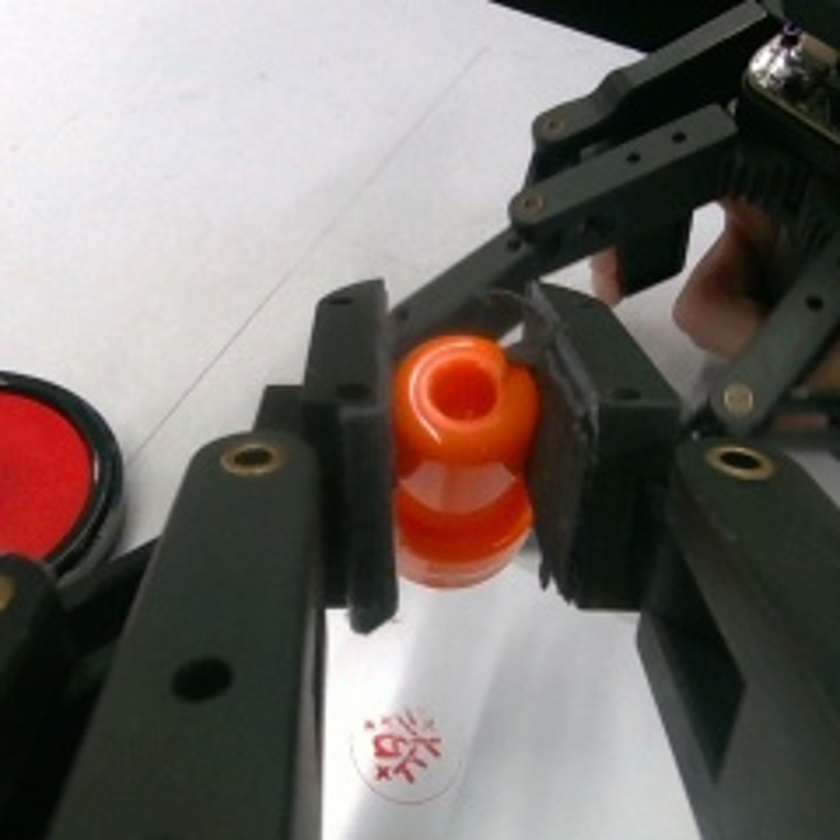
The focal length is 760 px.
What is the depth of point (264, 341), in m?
0.227
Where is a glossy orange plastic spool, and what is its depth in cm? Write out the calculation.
Pixel: (460, 393)
Edges: (465, 337), (465, 586)
Span in the image = 586 − 337 = 249 px
Physical span ≈ 3.5 cm
Distance = focal length × physical span / span in the image = 760 × 3.5 / 249 = 10.7 cm
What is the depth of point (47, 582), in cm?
6.1
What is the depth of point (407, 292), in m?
0.253
